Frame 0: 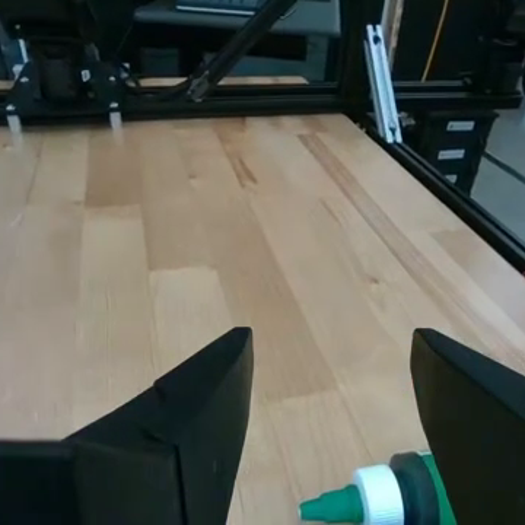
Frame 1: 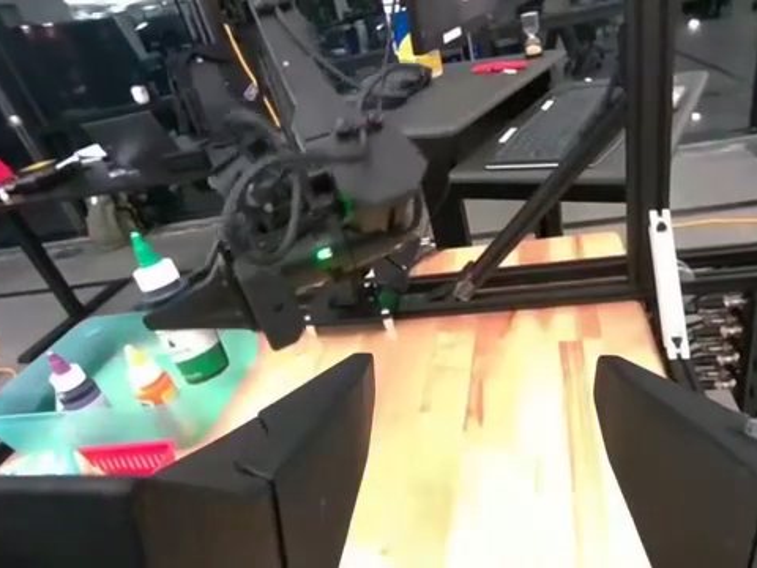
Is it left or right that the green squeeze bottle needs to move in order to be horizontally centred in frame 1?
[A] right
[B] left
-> A
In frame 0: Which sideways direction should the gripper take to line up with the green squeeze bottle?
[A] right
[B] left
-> A
